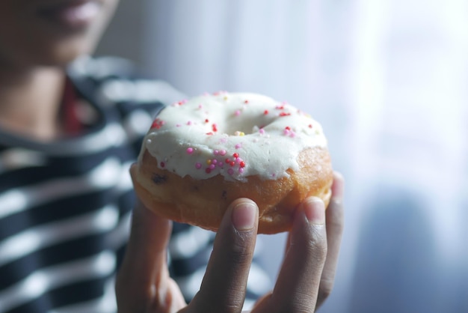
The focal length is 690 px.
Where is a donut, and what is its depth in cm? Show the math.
Location: (232, 159)
Opposite edges: (135, 164), (330, 156)
Size in pixels = √((330 - 135)² + (164 - 156)²) = 195 px
Physical size ≈ 8.4 cm
Depth = focal length · physical size / size in pixels = 690 · 8.4 / 195 = 29.7 cm
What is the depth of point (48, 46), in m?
0.42
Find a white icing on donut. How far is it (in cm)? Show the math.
Location: (232, 137)
Opposite edges: (145, 138), (323, 134)
Size in pixels = √((323 - 145)² + (138 - 134)²) = 178 px
Physical size ≈ 7.7 cm
Depth = focal length · physical size / size in pixels = 690 · 7.7 / 178 = 29.8 cm
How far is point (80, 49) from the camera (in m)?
0.43
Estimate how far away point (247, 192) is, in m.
0.29
